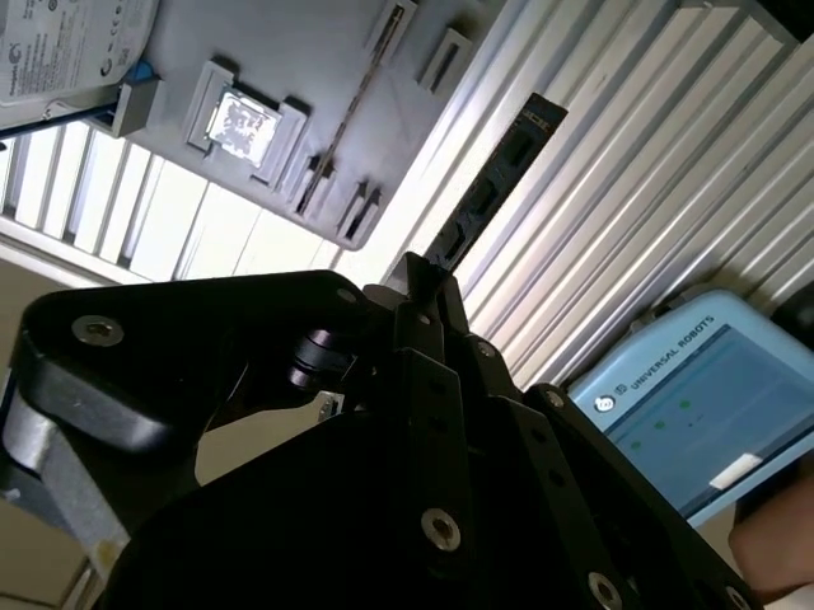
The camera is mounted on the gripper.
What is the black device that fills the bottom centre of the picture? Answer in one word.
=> Gripper
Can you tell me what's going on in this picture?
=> A black robot gripper is over a ribbed metal surface, with a grey plate holding computer parts at the upper left and a light blue Universal Robots screen at the right.
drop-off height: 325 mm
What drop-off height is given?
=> 325 mm
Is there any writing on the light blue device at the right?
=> Yes, there is.
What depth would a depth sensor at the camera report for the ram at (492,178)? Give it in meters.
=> 0.14
